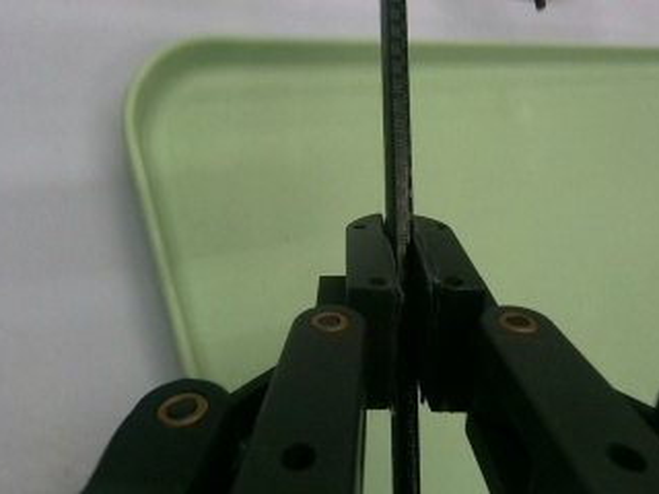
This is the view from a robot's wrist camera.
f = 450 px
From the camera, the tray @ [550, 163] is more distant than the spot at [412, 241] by 126 mm.
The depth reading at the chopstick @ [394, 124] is 95 mm.
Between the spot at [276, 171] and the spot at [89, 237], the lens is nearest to the spot at [89, 237].
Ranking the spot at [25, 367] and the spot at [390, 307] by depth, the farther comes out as the spot at [25, 367].
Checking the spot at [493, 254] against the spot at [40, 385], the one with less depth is the spot at [40, 385].
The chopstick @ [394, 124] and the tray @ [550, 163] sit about 161 mm from each other.
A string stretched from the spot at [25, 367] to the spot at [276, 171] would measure 92 mm.
